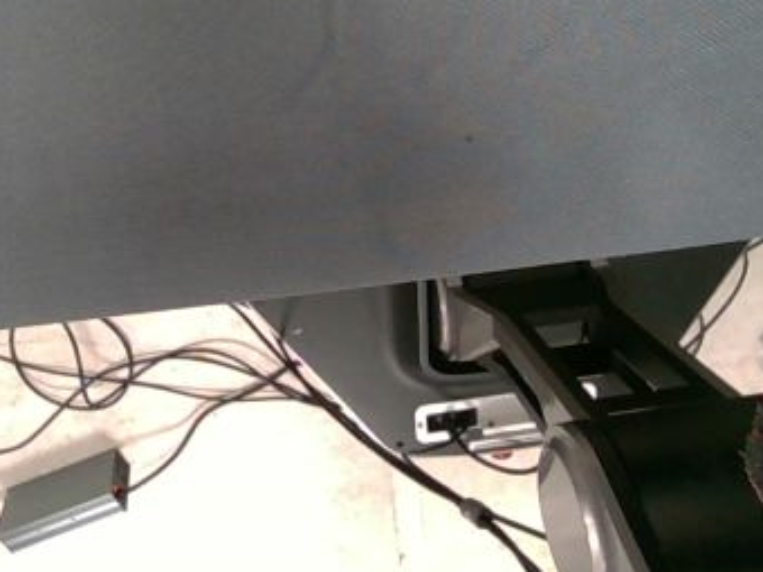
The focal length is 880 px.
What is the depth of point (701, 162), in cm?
22.7
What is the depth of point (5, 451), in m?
1.406
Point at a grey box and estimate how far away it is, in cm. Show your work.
Location: (70, 499)
Edges: (53, 473), (73, 527)
Size in pixels = √((73 - 53)² + (527 - 473)²) = 58 px
Physical size ≈ 9.4 cm
Depth = focal length × physical size / size in pixels = 880 × 9.4 / 58 = 142.6 cm
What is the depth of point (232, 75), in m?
0.205
